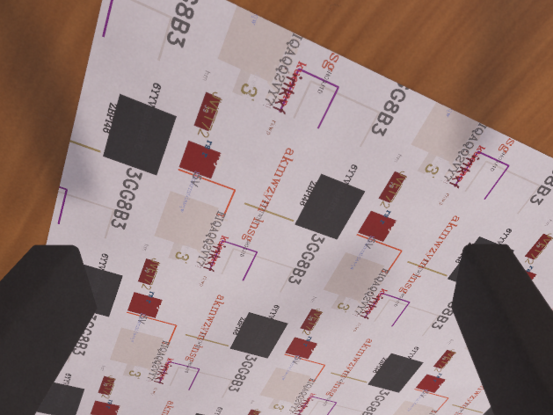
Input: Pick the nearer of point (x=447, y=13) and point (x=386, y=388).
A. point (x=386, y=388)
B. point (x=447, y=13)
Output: B. point (x=447, y=13)
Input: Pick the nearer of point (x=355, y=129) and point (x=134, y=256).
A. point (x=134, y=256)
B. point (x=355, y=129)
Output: B. point (x=355, y=129)
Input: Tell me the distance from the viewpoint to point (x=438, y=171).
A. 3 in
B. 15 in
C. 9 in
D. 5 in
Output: D. 5 in
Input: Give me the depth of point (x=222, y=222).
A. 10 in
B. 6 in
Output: B. 6 in
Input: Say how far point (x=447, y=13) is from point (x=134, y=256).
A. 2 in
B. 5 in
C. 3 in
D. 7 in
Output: B. 5 in
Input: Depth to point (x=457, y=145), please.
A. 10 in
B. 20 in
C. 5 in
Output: C. 5 in
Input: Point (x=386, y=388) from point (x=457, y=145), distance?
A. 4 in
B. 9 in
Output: A. 4 in
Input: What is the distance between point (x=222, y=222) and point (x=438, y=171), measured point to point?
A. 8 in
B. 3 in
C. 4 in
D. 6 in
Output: B. 3 in
